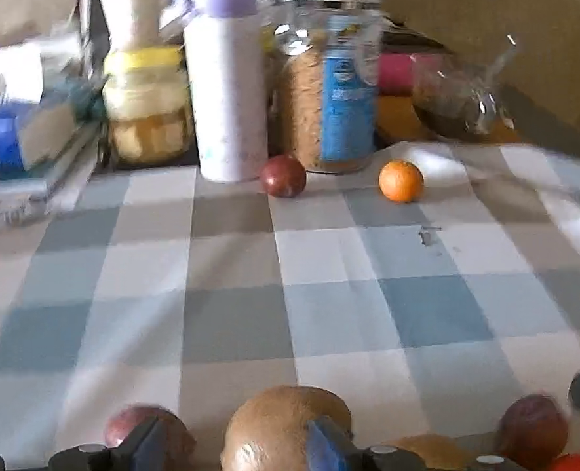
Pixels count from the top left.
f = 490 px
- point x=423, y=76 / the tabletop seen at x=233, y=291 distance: 12 inches
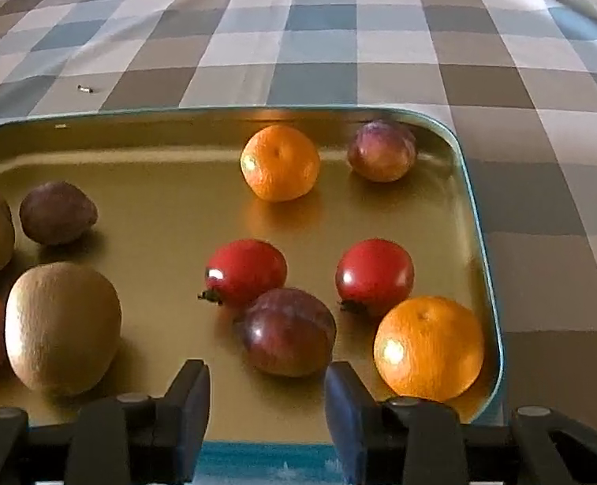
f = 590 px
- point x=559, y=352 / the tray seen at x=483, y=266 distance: 2 inches
